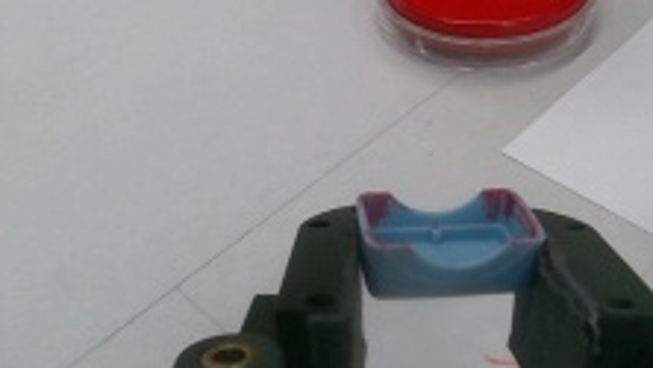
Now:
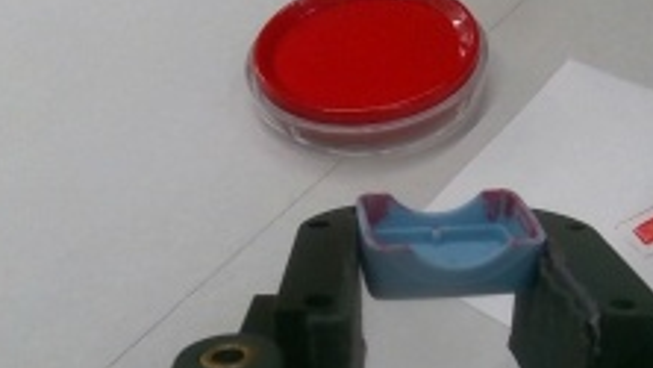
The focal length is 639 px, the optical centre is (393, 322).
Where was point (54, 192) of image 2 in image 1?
[191, 85]
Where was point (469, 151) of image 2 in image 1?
[578, 71]
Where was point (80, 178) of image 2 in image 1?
[215, 74]
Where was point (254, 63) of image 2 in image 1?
out of view
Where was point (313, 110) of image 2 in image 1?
[438, 21]
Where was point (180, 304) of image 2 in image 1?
[313, 182]
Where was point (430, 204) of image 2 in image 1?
[543, 113]
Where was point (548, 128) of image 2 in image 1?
[652, 56]
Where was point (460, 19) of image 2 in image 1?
out of view
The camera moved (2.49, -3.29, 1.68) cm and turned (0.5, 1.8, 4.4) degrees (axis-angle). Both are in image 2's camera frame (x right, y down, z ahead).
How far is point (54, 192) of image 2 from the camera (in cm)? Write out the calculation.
Match in image 1: (191, 85)
Lens distortion: small
Without the rotation = (191, 85) rotated by (-0.5, -1.8, -4.4) degrees = (152, 106)
Disparity in x = 152 - 54 = 98 px
Pixels from centre = 152 - 393 = -241 px
Depth = (focal length * move right - pixels from centre * move ahead) / disparity = (639 * 2.49 - (-241) * 1.68) / 98 = (1591.11 - (-404.88)) / 98 = 1995.99 / 98 = 20.4 cm
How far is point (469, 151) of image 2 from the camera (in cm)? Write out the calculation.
Match in image 1: (578, 71)
Lens distortion: small
Without the rotation = (578, 71) rotated by (-0.5, -1.8, -4.4) degrees = (537, 67)
Disparity in y = 67 - 151 = -84 px
Pixels from centre = 67 - 322 = -255 px
Depth = (focal length * move down - pixels from centre * move ahead) / disparity = (639 * (-3.29) - (-255) * 1.68) / (-84) = (-2102.31 - (-428.4)) / (-84) = -1673.91 / (-84) = 19.9 cm
